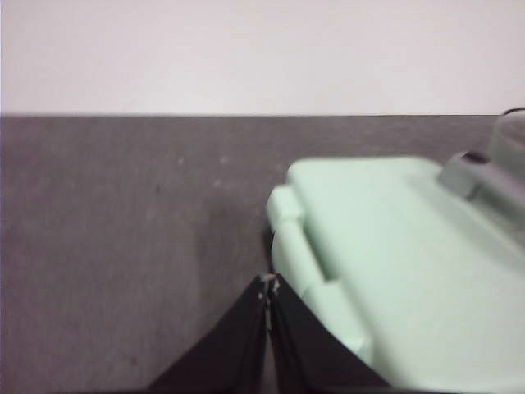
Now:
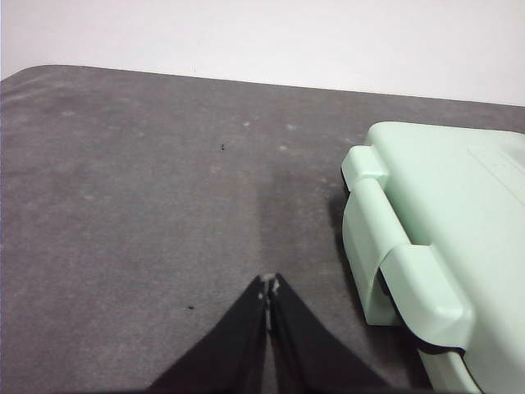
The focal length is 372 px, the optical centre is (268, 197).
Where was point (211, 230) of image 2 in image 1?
[150, 279]
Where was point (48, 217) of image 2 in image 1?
out of view
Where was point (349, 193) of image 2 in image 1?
[273, 233]
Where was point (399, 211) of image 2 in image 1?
[315, 247]
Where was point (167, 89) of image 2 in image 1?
[98, 131]
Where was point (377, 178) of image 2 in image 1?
[296, 218]
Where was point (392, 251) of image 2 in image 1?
[307, 290]
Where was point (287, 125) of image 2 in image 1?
[220, 159]
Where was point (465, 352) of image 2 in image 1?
hidden
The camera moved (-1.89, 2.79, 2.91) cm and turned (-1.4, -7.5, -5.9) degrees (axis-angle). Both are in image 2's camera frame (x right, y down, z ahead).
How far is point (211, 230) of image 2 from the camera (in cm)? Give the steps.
Same point in image 1: (150, 279)
Lens distortion: small
Without the rotation = (150, 279) rotated by (1.4, 7.5, 5.9) degrees = (195, 257)
Disparity in y = 257 - 230 = 27 px
Pixels from centre = 257 - 197 = 60 px
Depth = (focal length * move down - pixels from centre * move ahead) / disparity = (372 * 2.79 - 60 * 2.91) / 27 = (1037.88 - 174.6) / 27 = 863.28 / 27 = 32.0 cm
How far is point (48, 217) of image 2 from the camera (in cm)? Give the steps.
Same point in image 1: out of view, so can't triangulate
Estimated depth ~ 31.4 cm
